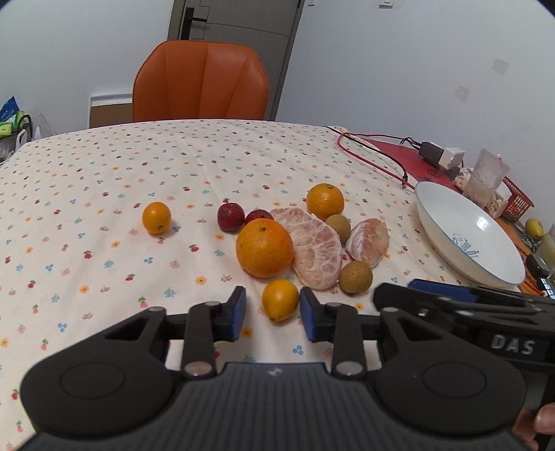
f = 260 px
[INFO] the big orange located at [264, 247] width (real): 0.042 m
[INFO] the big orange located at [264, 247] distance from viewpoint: 0.176 m
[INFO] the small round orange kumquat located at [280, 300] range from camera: 0.157 m
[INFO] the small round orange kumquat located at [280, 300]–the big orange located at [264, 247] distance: 0.039 m
